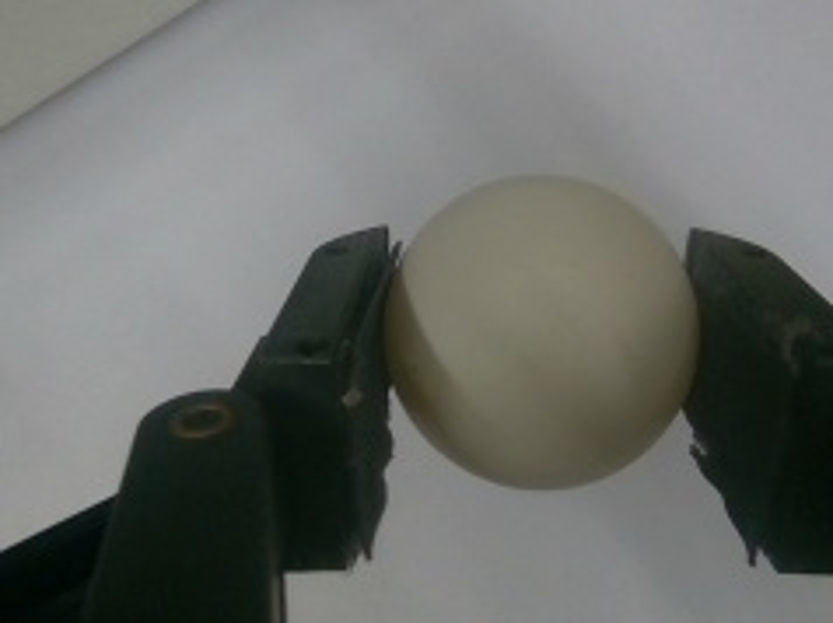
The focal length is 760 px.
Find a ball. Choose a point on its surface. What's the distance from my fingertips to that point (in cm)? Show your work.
Where the fingertips would meet: at (521, 295), depth ≈ 11.2 cm
Ball: at (540, 316), depth ≈ 8.8 cm
Forward = object depth - fingertip depth = 8.8 - 11.2 = -2.4 cm
Right of the fingertips ≈ 0.0 cm
Down from the fingertips ≈ 0.1 cm
Distance = √(forward² + right² + down²) = √((-2.4)² + 0.0² + 0.1²) = 2.4 cm
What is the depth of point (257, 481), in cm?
6.3
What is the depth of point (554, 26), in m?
0.30
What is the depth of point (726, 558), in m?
0.25
